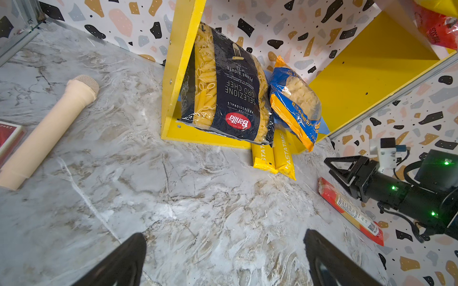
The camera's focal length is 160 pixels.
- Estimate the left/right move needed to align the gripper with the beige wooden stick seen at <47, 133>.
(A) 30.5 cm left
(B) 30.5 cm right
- A
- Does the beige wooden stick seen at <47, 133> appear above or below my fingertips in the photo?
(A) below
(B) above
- B
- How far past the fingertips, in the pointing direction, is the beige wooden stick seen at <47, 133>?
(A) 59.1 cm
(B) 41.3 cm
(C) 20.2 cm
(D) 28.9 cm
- C
